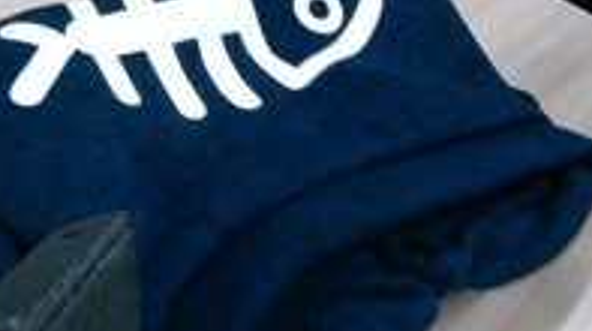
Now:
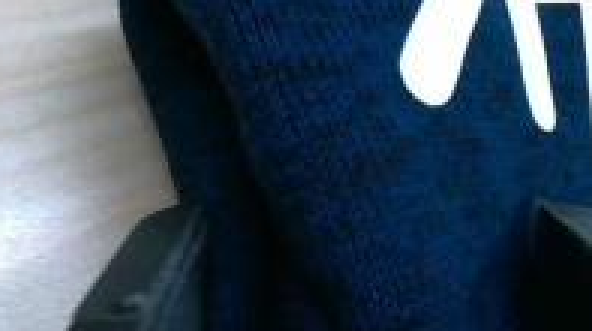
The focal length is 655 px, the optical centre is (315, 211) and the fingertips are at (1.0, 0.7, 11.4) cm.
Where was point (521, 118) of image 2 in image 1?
[106, 101]
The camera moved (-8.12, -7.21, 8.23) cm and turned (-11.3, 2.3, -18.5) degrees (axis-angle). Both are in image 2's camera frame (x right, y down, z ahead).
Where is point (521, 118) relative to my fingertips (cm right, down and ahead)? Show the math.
Match in image 1: (106, 101)
Lens distortion: small
Corrected for the turn = (106, 101) rotated by (11.3, -2.3, 18.5) degrees = (134, -110)
Disparity in x = 134 - 521 = -387 px
Pixels from centre = 134 - 315 = -181 px
Depth = (focal length * move right - pixels from centre * move ahead) / disparity = (655 * (-8.12) - (-181) * 8.23) / (-387) = (-5318.6 - (-1489.63)) / (-387) = -3828.97 / (-387) = 9.9 cm
Right of the camera = (x - centre x) * depth / focal length = (521 - 315) * 9.9 / 655 = 3.1 cm
Down from the camera = (y - centre y) * depth / focal length = (118 - 211) * 9.9 / 655 = -1.4 cm
From the fingertips = (right, down, depth) - fingertips = (3.1, -1.4, 9.9) - (1.0, 0.7, 11.4) = (2.1, -2.1, -1.5) cm
Would closing now pinch that exact spot? no
